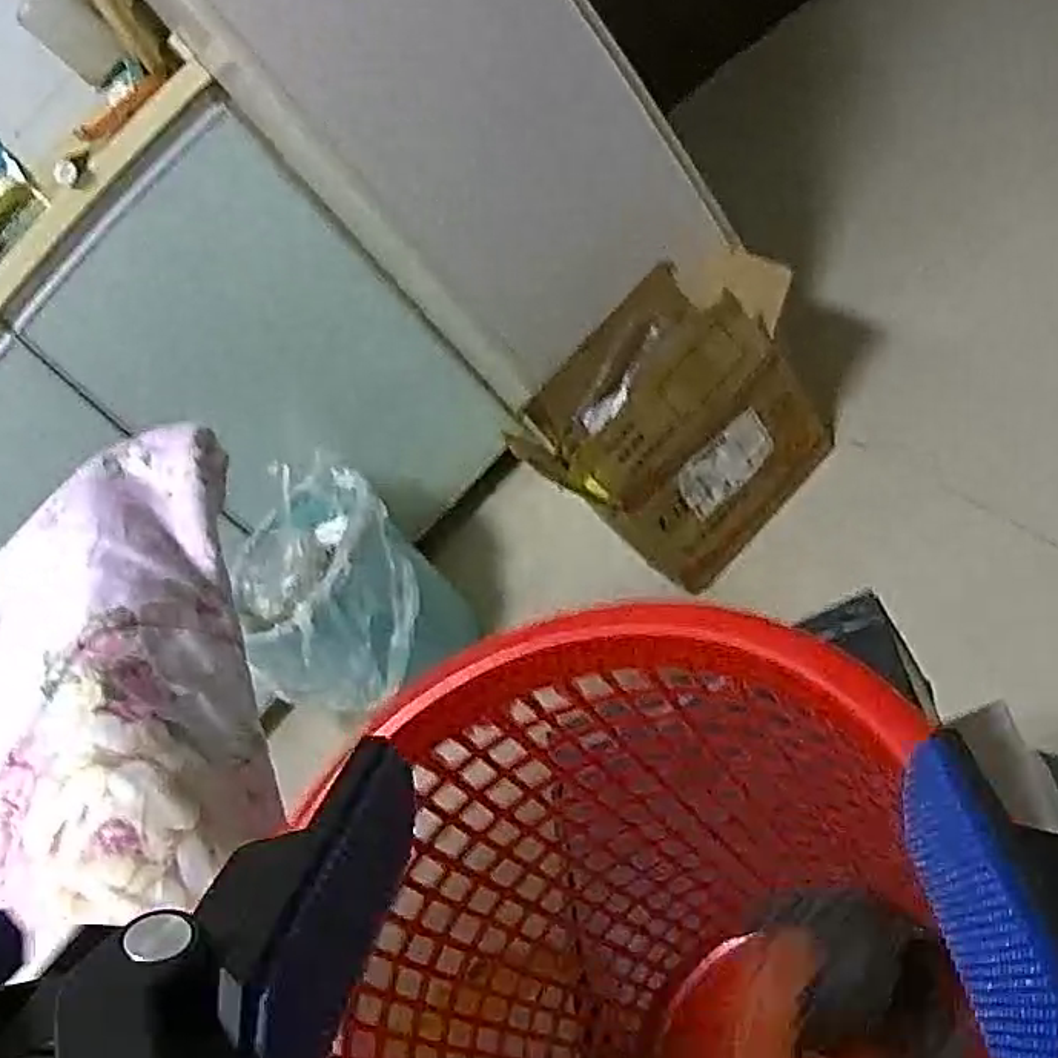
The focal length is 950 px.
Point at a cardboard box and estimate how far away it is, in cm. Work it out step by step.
Pixel: (681, 423)
Opposite edges: (600, 514), (780, 314)
Size in pixels = √((780 - 600)² + (514 - 314)²) = 269 px
Physical size ≈ 29.3 cm
Depth = focal length × physical size / size in pixels = 950 × 29.3 / 269 = 103.5 cm
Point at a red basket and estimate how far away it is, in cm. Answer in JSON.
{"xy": [621, 776], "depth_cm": 26.9}
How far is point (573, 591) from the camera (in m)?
1.22
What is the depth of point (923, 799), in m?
0.11
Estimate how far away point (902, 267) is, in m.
1.28
